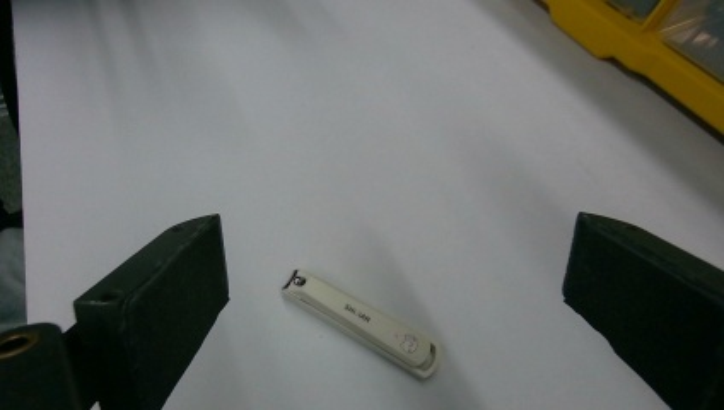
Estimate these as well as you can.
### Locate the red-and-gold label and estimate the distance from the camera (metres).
Red-and-gold label not found

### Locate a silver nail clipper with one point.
(364, 327)

